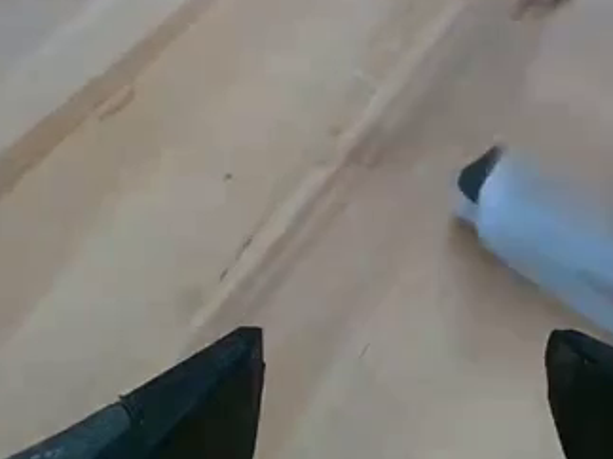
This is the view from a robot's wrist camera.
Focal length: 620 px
* **point 0,454 vs point 112,431 farther:** point 0,454
* **point 186,414 vs point 327,291 farther:** point 327,291
* **point 31,74 vs point 460,361 farther:** point 31,74
* **point 232,112 camera range (millimetres):** 230
* **Euclidean point 186,414–point 232,112 (millimetres):** 169
* **point 0,454 → point 327,291 length (millimetres):** 98
